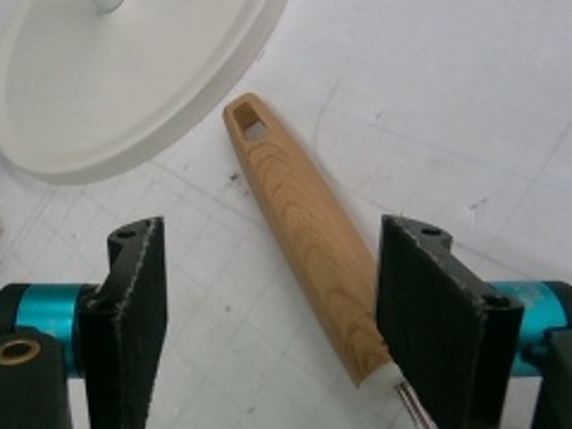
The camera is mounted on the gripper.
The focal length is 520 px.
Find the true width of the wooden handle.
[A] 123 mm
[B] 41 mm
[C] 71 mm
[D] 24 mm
D
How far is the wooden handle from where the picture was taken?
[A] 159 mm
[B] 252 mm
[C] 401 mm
A
